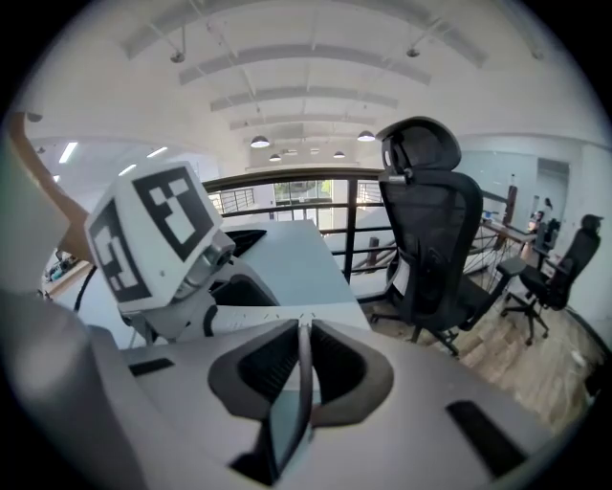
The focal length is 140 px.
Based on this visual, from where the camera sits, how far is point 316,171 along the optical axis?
31.70 inches

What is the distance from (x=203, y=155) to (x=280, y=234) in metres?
5.347

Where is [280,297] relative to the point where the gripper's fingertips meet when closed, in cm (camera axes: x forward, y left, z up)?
(13.0, 4.1, -3.4)

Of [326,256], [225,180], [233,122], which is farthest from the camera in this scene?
[233,122]

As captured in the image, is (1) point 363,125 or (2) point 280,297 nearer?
(2) point 280,297

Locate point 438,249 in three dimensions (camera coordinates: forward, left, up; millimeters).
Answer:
(407, -456, -11)

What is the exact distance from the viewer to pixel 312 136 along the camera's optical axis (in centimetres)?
469.4

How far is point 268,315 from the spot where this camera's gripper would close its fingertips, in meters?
0.072

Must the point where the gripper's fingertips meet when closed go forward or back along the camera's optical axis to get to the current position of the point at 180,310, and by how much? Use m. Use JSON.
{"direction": "back", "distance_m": 0.032}

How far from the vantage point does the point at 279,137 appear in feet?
15.052

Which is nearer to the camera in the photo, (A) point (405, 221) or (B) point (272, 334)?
(B) point (272, 334)

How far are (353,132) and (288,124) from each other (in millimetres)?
2397

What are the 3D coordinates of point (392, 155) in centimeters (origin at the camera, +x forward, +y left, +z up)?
(37.1, -26.2, 28.4)

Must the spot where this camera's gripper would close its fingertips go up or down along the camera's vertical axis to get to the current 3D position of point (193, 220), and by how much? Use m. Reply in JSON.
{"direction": "up", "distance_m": 0.071}

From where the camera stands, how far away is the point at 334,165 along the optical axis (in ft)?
18.419

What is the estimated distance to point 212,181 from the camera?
76.9cm

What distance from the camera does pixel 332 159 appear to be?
5485 mm

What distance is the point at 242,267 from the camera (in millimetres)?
165

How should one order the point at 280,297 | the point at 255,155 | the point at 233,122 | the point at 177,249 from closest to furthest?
the point at 177,249 → the point at 280,297 → the point at 233,122 → the point at 255,155

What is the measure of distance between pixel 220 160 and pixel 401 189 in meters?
5.855

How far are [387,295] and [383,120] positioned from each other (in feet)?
19.061

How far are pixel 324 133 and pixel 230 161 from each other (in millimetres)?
3713

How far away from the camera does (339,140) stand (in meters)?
5.033

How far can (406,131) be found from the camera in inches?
12.11

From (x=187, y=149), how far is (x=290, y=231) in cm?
498.9

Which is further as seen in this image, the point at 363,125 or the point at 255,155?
the point at 255,155

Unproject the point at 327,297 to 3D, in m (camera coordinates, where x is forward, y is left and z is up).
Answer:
(0.232, -0.031, -0.085)
